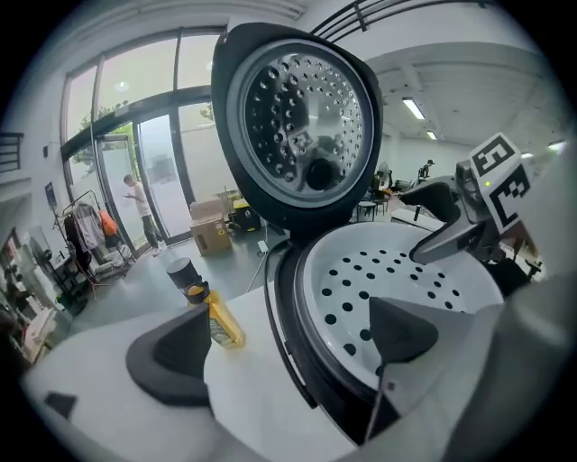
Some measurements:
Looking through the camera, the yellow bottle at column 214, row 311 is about 16.8 cm away.
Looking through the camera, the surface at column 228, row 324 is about 19.2 cm away.
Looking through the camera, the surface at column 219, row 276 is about 143.7 cm away.
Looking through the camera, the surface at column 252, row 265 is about 157.0 cm away.
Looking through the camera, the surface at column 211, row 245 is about 180.2 cm away.
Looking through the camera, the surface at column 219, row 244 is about 185.4 cm away.
